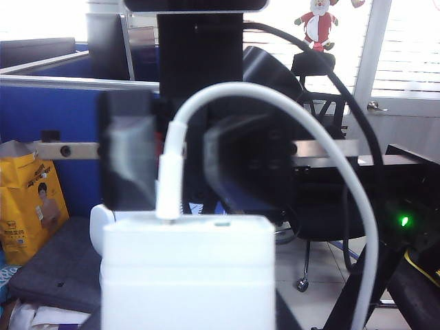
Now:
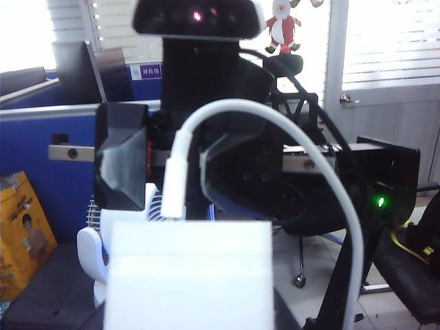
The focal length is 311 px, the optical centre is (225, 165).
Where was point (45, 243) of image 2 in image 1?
[57, 214]
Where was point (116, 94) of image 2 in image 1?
[144, 73]
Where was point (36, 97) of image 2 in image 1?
[63, 67]
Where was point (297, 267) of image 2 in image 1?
[301, 270]
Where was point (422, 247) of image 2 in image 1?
[435, 268]
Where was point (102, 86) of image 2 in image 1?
[131, 64]
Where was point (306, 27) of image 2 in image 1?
[343, 26]
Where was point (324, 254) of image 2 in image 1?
[330, 260]
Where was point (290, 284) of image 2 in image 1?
[292, 287]
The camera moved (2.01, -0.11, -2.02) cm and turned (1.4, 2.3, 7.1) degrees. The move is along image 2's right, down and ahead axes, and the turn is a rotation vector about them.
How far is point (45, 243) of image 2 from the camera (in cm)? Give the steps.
In image 1: (57, 214)
Lens distortion: small
Corrected for the turn = (57, 214) rotated by (-1.4, -2.3, -7.1) degrees = (48, 245)
Shift in x = 48 - 45 = 3 px, too small to triangulate
Depth by eye ~ 82.1 cm
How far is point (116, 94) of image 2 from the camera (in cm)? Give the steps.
In image 1: (144, 73)
Lens distortion: small
Corrected for the turn = (144, 73) rotated by (-1.4, -2.3, -7.1) degrees = (121, 92)
Shift in x = 121 - 116 = 5 px, too small to triangulate
Depth by eye ~ 140.2 cm
